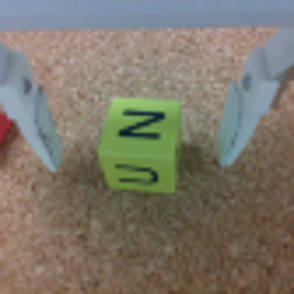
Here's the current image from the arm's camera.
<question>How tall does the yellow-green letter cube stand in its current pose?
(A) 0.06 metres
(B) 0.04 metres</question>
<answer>B</answer>
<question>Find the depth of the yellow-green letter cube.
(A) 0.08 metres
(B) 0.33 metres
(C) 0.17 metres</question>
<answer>C</answer>
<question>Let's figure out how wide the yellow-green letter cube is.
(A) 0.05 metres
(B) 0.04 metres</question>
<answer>B</answer>
